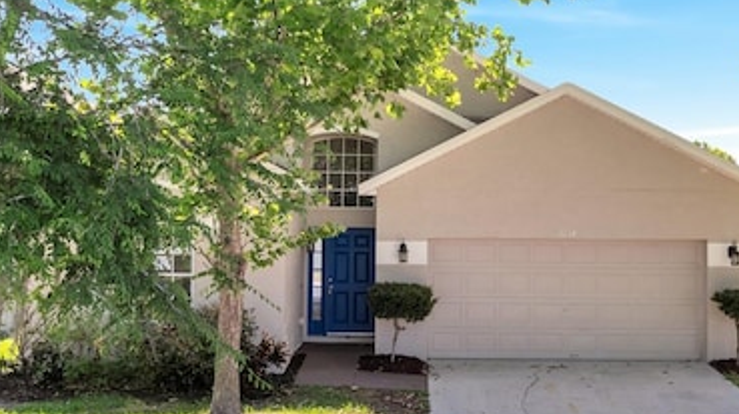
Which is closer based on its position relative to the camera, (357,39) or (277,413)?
(357,39)

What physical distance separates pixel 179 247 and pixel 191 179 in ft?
4.03

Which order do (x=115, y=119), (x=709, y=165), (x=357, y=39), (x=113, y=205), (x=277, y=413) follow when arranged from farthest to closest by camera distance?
(x=709, y=165)
(x=277, y=413)
(x=357, y=39)
(x=115, y=119)
(x=113, y=205)

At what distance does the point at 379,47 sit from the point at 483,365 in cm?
673

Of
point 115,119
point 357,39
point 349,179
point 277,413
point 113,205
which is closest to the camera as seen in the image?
point 113,205

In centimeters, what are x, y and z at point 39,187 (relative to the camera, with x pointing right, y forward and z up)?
(-180, 386, 11)

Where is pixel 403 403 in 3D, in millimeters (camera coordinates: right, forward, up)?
(488, 9744, -2756)

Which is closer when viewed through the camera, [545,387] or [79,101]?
[79,101]

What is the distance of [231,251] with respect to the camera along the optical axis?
8128 mm

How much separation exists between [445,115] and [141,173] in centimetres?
999

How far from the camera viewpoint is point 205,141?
4848mm

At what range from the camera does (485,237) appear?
486 inches

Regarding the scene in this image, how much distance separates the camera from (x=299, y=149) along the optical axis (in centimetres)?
709

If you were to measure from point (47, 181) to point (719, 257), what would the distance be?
37.4ft

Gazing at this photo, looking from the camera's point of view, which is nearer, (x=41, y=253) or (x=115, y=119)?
(x=41, y=253)

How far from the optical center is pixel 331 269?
13738 millimetres

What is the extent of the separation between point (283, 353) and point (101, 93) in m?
7.10

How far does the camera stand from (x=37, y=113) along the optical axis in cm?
430

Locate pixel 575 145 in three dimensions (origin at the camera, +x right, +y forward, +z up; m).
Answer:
(3.69, 12.11, 1.11)

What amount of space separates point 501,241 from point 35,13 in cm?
960

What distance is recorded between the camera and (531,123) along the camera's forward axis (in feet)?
39.8

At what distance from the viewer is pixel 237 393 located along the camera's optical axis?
8144 mm

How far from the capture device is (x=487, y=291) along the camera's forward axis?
12501mm
